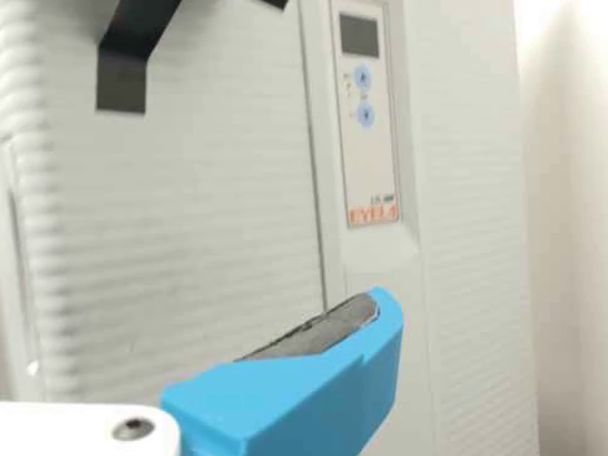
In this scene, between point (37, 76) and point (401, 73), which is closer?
point (37, 76)

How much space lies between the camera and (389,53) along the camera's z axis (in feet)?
0.828

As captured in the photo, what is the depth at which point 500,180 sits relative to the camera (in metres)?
0.302

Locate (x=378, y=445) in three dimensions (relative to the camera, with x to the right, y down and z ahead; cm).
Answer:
(3.4, 10.1, 25.1)

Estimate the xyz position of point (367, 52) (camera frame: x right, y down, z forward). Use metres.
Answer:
(0.029, -0.079, 0.245)

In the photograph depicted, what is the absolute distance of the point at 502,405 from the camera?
12.04 inches

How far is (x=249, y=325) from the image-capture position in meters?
0.214

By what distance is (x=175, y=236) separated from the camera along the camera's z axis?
0.196 m

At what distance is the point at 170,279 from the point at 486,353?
7.33 inches

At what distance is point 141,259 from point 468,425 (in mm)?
199

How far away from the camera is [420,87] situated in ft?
0.865

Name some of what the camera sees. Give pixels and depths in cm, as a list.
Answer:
- panel [365, 123]: 24.5 cm

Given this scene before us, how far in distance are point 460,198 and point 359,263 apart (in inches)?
2.95

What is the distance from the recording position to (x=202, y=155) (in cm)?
20.2

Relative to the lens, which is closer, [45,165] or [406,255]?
[45,165]

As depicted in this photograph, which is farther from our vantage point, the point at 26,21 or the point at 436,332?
the point at 436,332

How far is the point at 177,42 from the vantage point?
19.7cm

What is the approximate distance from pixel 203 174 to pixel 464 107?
6.01 inches
